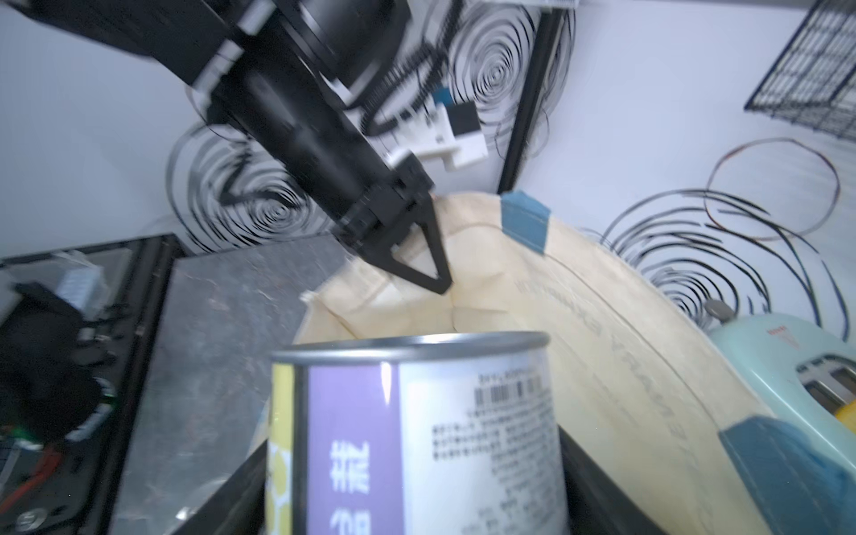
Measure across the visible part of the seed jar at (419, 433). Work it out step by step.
True size ~ 6.6 cm
Opposite edges: (270, 433), (558, 433)
Apparent size = 558 - 270 = 288 px
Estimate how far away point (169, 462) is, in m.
0.304
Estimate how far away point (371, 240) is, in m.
0.202
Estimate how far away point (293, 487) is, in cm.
5.8
